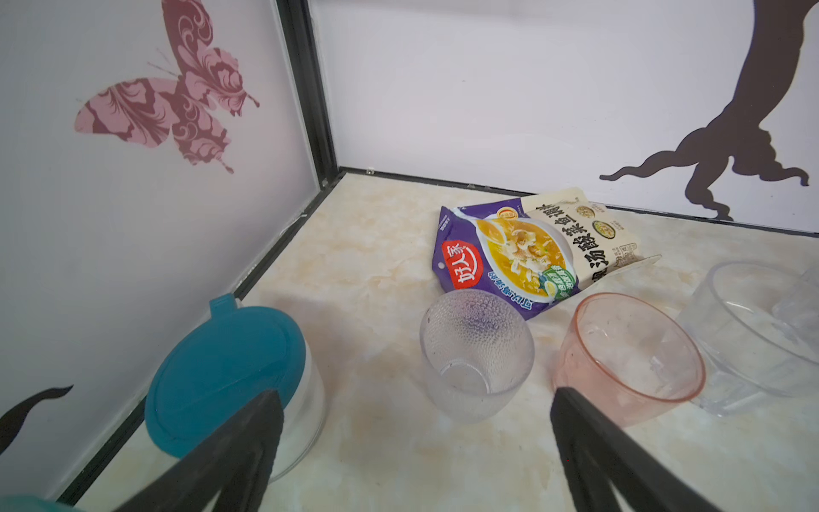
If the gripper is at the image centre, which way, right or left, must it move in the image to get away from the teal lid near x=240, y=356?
right

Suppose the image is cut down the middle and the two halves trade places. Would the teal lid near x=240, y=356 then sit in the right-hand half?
yes

